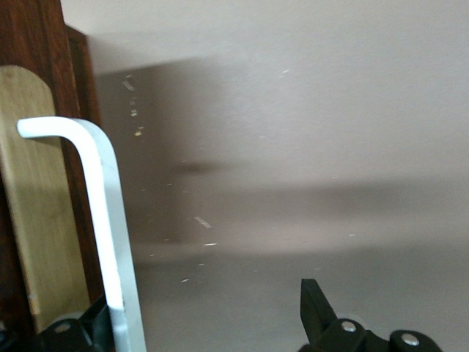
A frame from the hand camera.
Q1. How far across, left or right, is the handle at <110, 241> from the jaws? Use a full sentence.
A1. Relative to the jaws, the side-to-side position of the handle at <110, 241> is 3.9 cm to the left.

